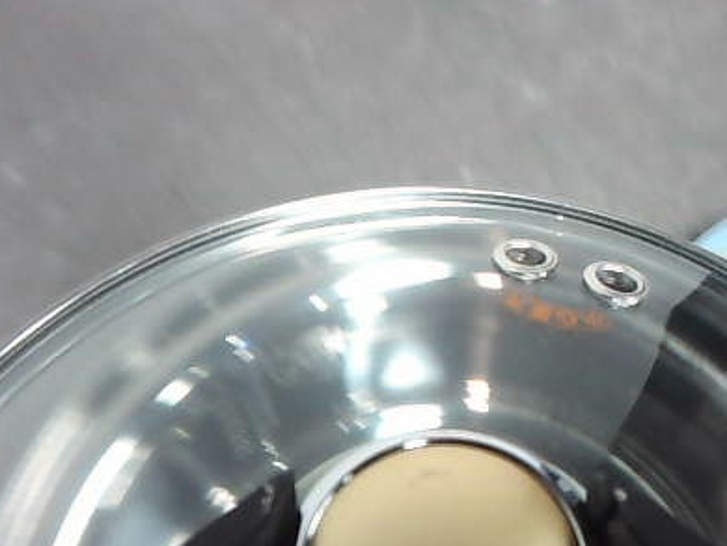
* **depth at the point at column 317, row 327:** 20.1 cm
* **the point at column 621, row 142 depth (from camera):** 48.4 cm
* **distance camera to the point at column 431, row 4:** 56.7 cm
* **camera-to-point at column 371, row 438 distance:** 20.0 cm
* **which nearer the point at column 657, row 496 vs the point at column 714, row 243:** the point at column 657, row 496
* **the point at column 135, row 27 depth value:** 56.3 cm
